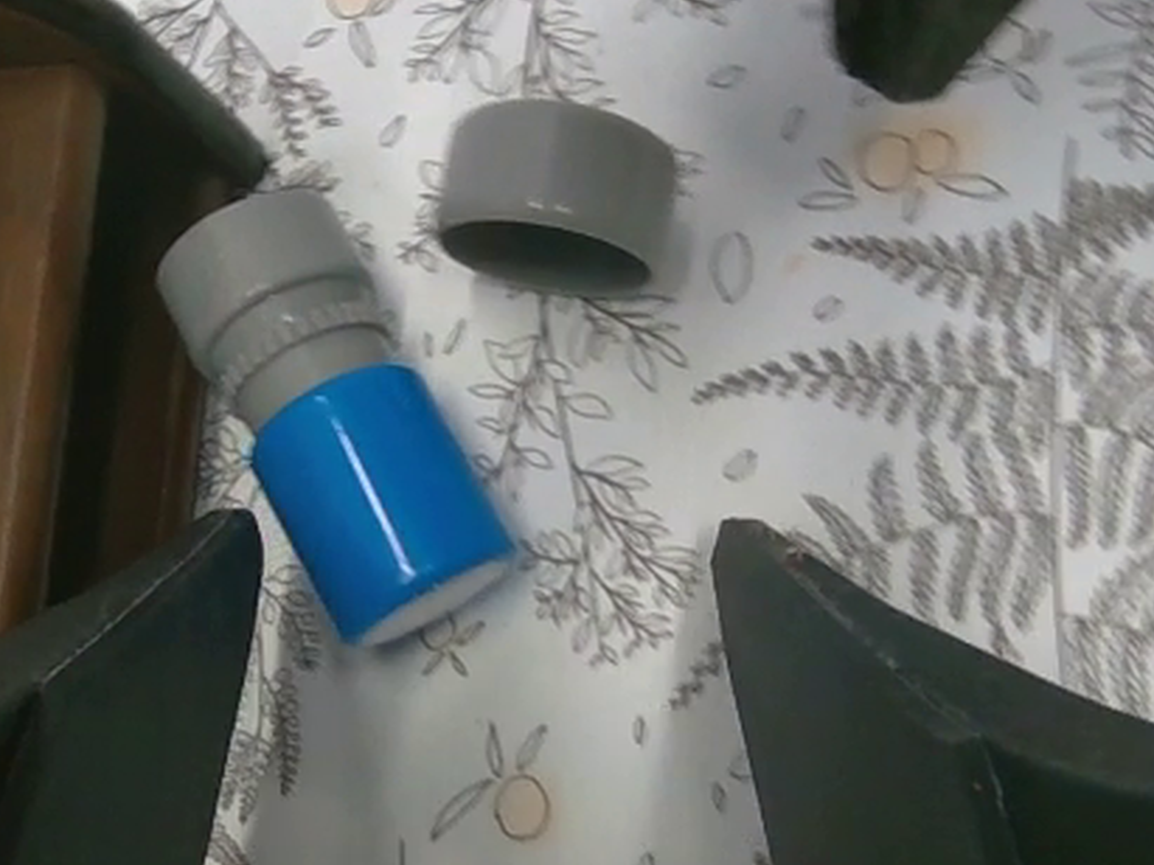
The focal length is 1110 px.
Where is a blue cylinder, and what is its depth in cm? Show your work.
Position in the image: (383, 506)
Edge pixels: (314, 387), (442, 615)
Apparent size = √((442 - 314)² + (615 - 387)²) = 261 px
Real size ≈ 3.5 cm
Distance from the camera = focal length × real size / apparent size = 1110 × 3.5 / 261 = 14.9 cm
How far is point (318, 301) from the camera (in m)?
0.154
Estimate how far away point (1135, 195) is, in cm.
15.0
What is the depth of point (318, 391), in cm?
14.7
